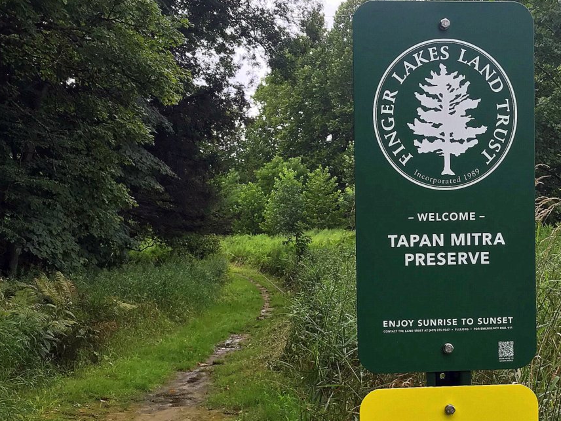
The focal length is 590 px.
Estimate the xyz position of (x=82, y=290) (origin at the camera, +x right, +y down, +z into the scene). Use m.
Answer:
(-3.22, 1.30, 10.00)

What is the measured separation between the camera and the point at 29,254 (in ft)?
37.1

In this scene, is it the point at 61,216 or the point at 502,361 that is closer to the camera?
the point at 502,361

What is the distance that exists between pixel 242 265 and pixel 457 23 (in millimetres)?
24273

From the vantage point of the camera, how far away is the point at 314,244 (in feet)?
60.0

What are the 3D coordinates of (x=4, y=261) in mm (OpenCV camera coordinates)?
(-4908, 900, 10994)

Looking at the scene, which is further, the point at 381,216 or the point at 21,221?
the point at 21,221

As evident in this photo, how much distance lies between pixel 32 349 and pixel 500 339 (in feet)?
21.7

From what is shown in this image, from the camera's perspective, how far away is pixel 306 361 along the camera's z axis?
589cm

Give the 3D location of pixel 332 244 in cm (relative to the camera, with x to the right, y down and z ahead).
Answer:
(152, 98, 1714)

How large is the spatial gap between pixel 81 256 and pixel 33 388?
19.7ft

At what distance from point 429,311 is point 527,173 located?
54cm

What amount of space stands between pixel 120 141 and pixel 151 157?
2.94 metres

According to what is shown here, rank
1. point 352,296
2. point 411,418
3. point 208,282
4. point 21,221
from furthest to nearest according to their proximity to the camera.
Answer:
point 208,282 → point 21,221 → point 352,296 → point 411,418

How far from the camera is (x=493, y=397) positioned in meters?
1.78

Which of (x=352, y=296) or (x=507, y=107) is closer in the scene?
(x=507, y=107)

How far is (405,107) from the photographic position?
5.88 ft

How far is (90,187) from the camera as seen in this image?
10807 mm

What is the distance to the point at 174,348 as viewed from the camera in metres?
9.10

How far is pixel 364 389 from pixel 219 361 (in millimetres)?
5229

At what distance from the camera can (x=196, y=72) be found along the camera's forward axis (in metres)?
17.4

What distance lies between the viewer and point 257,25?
17.4 metres

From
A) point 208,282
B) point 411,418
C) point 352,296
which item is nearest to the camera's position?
point 411,418
